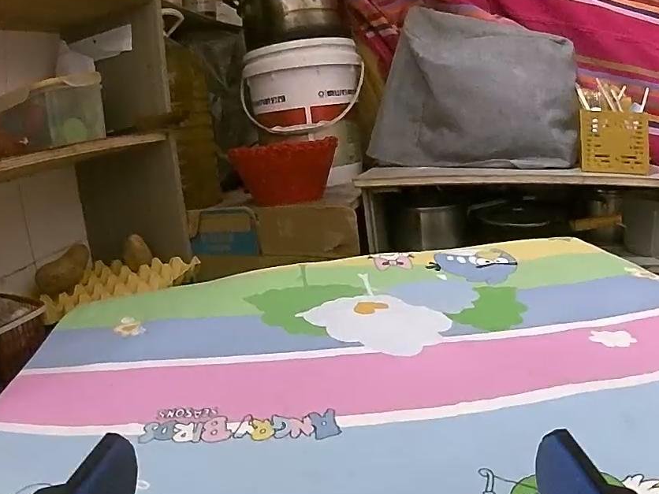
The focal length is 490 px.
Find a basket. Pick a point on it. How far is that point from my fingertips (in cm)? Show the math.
Where the fingertips would meet: pixel (332, 428), depth ≈ 13.1 cm
Basket: pixel (283, 171), depth ≈ 94.0 cm
Ahead = object depth − fingertip depth = 94.0 − 13.1 = 80.9 cm
Right of the fingertips ≈ -9.8 cm
Down from the fingertips ≈ -29.2 cm
Total distance = √(ahead² + right² + down²) = √(80.9² + (-9.8)² + (-29.2)²) = 86.6 cm
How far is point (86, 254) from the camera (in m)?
0.913
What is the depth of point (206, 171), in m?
1.087
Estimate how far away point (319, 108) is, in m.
1.088
